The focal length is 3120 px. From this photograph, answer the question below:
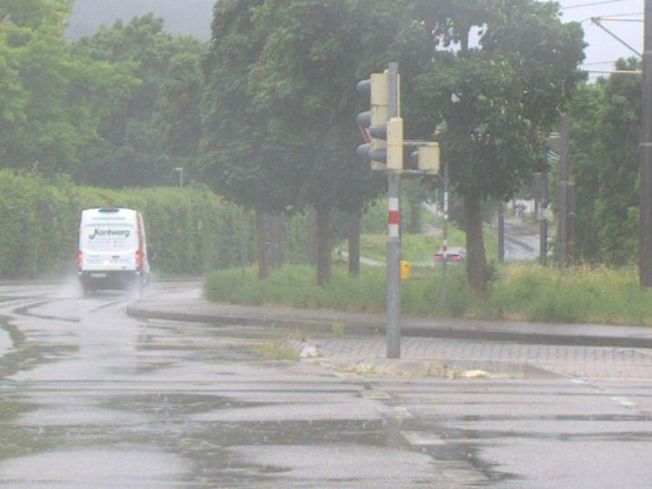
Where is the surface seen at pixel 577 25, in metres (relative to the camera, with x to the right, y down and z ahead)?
(4.31, -3.73, 53.85)

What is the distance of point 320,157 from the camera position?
2520 inches

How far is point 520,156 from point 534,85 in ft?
5.12

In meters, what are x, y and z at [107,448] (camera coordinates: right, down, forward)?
(-1.42, 1.32, 20.35)

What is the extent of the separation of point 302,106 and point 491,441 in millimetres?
33428

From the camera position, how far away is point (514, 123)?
5314cm

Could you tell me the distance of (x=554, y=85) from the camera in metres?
53.8

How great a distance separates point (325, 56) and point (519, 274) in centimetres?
563

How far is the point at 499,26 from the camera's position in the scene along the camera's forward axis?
183 feet

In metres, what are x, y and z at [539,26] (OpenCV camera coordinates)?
(3.70, -3.75, 54.35)

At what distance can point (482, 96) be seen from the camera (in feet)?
176

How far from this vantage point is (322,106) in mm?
54718

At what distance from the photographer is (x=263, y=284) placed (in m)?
64.3

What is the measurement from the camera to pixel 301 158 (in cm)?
6430

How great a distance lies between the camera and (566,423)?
2378 centimetres

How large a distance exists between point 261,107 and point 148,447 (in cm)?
4474
